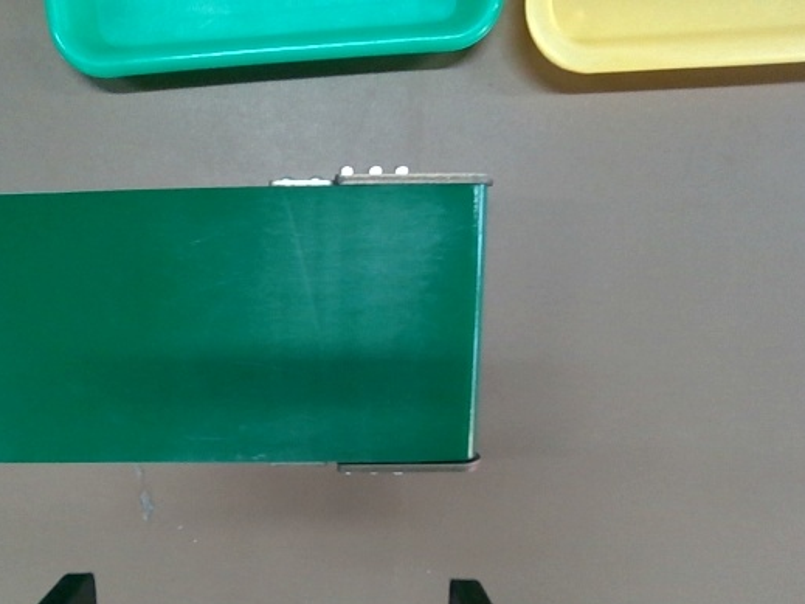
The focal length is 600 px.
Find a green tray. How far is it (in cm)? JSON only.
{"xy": [107, 38], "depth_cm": 35.2}
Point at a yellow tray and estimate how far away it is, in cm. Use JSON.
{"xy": [583, 34], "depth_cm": 34.5}
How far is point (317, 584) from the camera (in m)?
0.434
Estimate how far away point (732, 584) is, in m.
0.426
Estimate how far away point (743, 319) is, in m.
0.383
